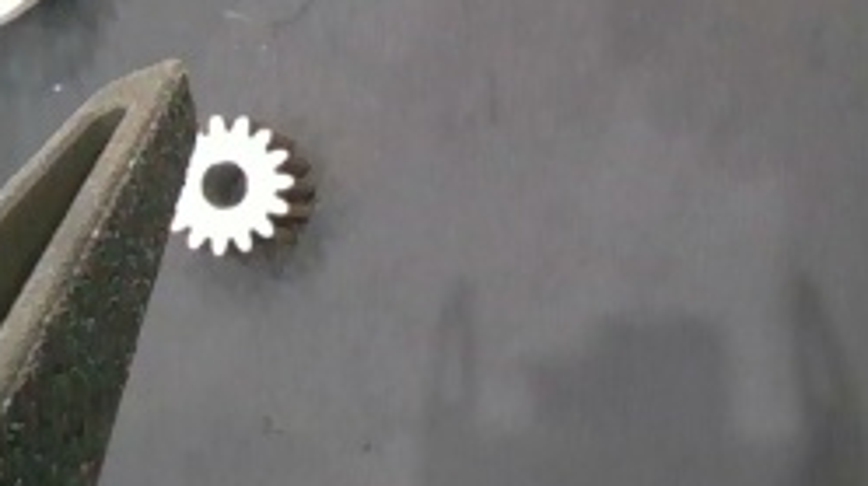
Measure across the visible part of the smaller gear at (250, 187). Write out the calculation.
Real size ≈ 3.8 cm
Edge pixels: (232, 251), (267, 130)
Size in the image = √((267 − 232)² + (251 − 130)²) = 126 px
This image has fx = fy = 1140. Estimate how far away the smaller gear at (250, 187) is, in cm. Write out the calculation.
Distance = focal length × real size / size in the image = 1140 × 3.8 / 126 = 34.4 cm
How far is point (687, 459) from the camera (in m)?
0.345
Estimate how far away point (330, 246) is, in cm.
36.3
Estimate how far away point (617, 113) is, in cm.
36.0
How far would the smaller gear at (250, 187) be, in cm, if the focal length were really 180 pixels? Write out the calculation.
Distance = focal length × real size / size in the image = 180 × 3.8 / 126 = 5.4 cm
